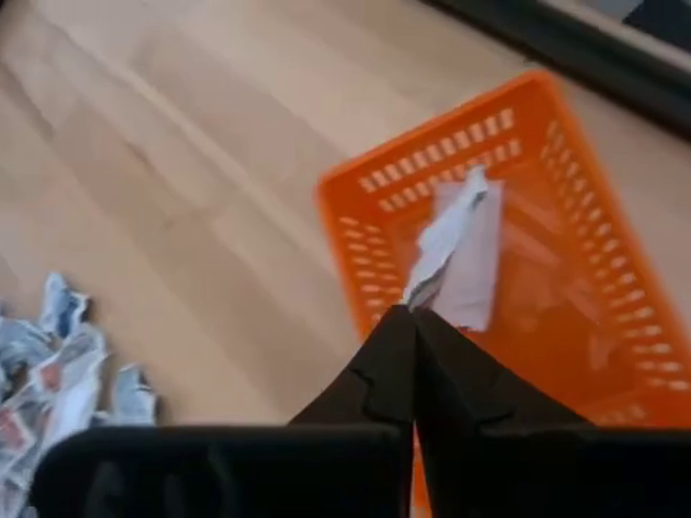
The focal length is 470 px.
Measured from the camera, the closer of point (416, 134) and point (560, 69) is point (416, 134).
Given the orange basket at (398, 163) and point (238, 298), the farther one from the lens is point (238, 298).
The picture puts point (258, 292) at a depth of 0.290 metres.
